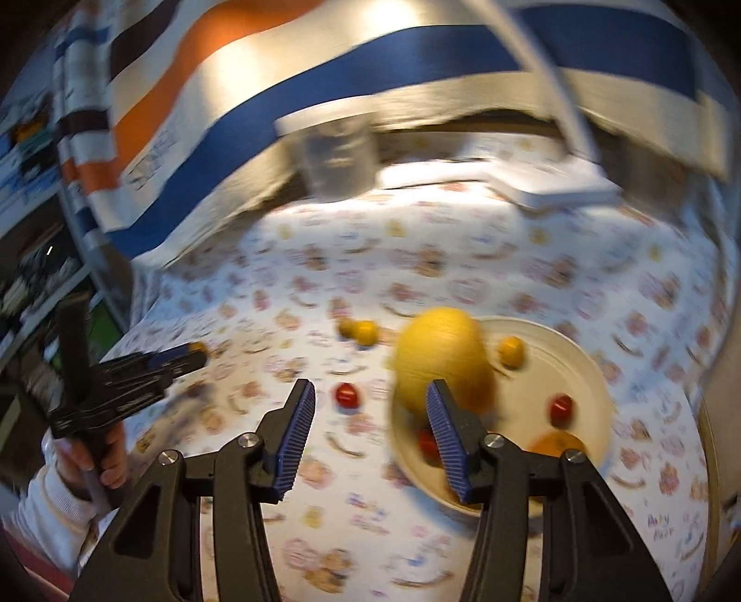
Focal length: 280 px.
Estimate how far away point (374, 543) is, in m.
0.149
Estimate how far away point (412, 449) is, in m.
0.197
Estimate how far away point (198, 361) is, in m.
0.240
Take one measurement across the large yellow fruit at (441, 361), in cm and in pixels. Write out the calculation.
Actual size ≈ 6.6 cm
Opposite edges: (390, 366), (487, 358)
Apparent size = √((487 − 390)² + (366 − 358)²) = 97 px
